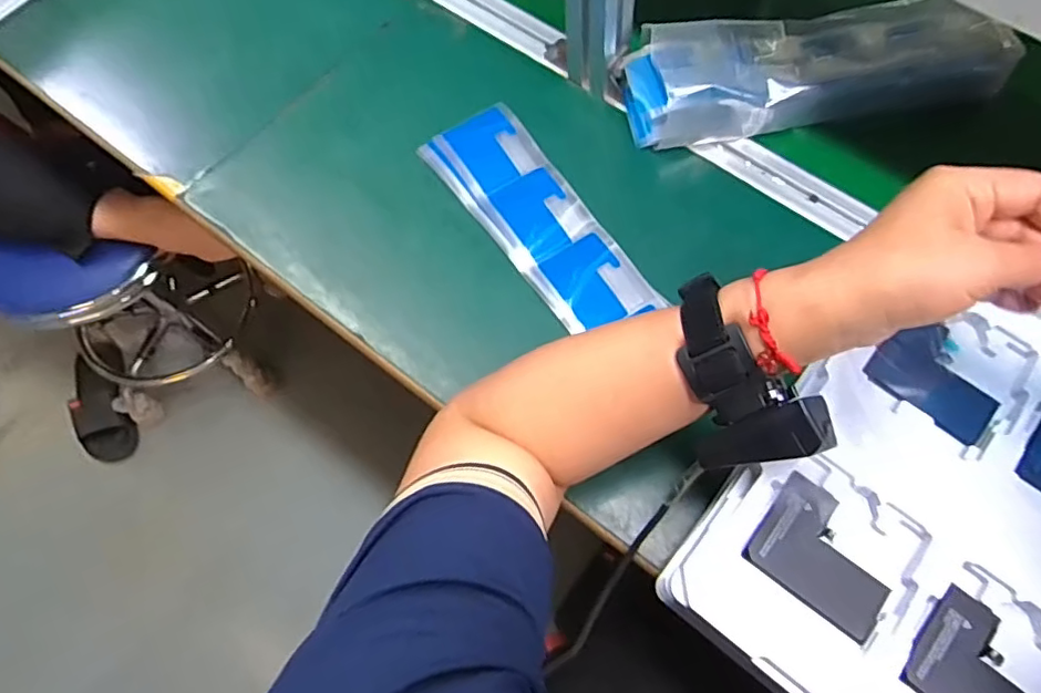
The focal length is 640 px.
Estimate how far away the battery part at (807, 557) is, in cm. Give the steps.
Endpoints: (767, 511), (887, 600)
Real size ≈ 8.4 cm
Size in pixels = √((887 − 767)² + (600 − 511)²) = 149 px
Distance from the camera = focal length × real size / size in pixels = 640 × 8.4 / 149 = 36.1 cm
